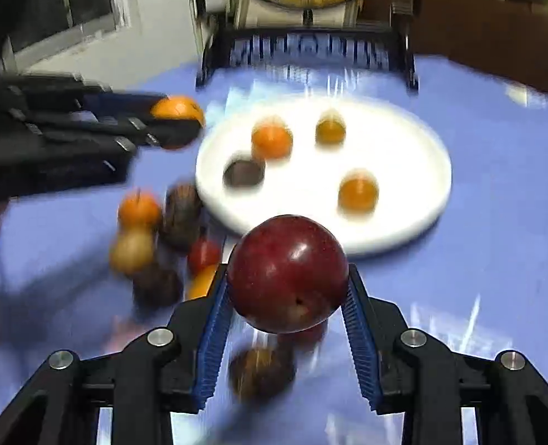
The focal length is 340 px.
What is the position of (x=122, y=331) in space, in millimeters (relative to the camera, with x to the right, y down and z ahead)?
(-116, 86, 236)

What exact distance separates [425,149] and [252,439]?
1.060 ft

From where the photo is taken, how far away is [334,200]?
1.057ft

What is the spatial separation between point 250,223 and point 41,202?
0.288 meters

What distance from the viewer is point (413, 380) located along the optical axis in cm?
6.7

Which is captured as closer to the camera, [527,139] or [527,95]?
[527,139]

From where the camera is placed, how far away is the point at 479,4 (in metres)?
0.834

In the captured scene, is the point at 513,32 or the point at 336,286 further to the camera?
the point at 513,32

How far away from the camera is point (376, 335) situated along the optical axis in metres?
0.083

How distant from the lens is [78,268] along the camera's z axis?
0.281 metres

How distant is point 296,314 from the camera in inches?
4.03

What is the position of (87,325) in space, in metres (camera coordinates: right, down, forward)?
(-0.149, 0.086, 0.237)

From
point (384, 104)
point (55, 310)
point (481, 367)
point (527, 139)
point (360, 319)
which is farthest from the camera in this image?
point (384, 104)

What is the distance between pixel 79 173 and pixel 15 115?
1.88 inches

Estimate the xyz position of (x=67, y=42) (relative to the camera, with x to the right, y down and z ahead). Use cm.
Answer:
(-87.4, -71.5, 108.1)

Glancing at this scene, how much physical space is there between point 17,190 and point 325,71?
0.587 metres

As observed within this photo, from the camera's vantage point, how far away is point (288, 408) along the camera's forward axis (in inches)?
7.60

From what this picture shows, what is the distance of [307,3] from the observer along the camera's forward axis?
502 mm

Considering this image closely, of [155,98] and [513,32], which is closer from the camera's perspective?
[155,98]

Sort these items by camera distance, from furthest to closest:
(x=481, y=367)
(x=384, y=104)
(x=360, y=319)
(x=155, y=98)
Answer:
1. (x=384, y=104)
2. (x=155, y=98)
3. (x=360, y=319)
4. (x=481, y=367)

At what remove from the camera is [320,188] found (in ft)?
1.106

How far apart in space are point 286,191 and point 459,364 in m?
0.274
